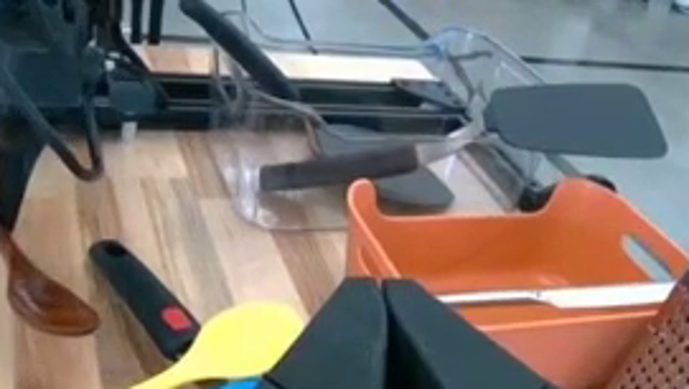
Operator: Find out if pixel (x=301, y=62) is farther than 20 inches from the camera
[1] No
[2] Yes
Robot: 2
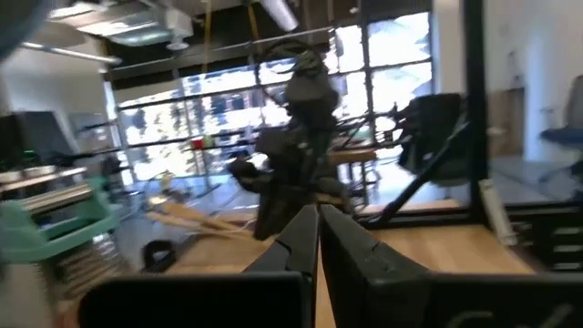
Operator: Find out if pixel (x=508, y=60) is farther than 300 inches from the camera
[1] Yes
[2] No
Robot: 2
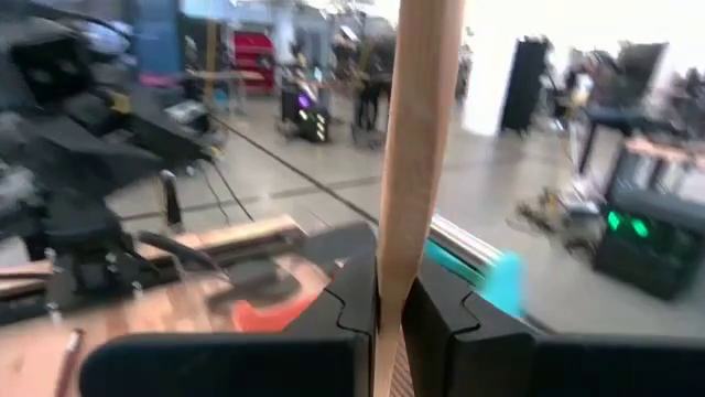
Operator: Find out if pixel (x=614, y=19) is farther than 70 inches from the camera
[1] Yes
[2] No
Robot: 1
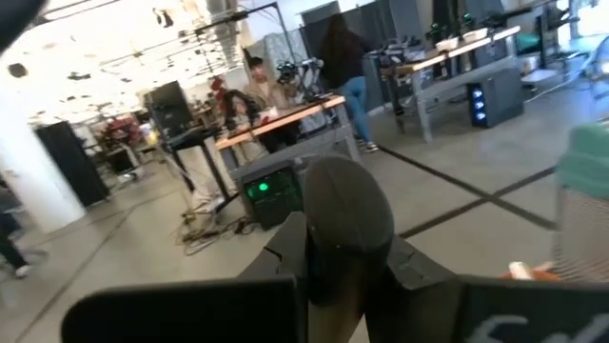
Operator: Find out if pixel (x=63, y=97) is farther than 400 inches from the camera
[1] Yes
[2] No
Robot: 2
